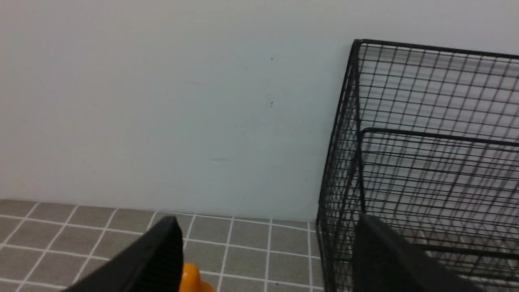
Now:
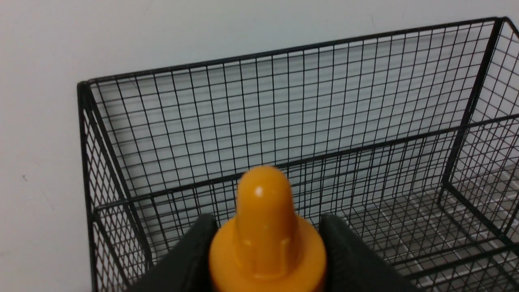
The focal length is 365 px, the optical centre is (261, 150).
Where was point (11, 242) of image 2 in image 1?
[237, 152]
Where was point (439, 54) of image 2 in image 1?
out of view
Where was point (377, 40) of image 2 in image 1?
out of view
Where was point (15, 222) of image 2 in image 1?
[250, 136]
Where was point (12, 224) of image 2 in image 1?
[247, 137]
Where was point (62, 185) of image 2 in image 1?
[298, 118]
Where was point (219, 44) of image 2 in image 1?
[475, 36]
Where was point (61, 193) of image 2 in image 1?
[293, 124]
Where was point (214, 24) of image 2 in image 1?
[480, 19]
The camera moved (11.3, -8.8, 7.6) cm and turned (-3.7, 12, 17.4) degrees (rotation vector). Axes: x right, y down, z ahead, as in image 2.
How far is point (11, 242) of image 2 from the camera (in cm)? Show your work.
Match in image 1: (237, 152)
Lens distortion: small
Without the rotation = (237, 152) rotated by (3.7, -12, -17.4) degrees = (157, 148)
Shift in x = 157 - 11 = 146 px
Pixels from centre = 157 - 261 = -104 px
Depth = (focal length × move right - pixels from centre × move ahead) / shift = (365 × 11.3 - (-104) × 7.6) / 146 = (4124.5 - (-790.4)) / 146 = 4914.9 / 146 = 33.7 cm
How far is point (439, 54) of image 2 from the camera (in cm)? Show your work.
Match in image 1: out of view, so can't triangulate
Estimated depth ≈ 36.3 cm
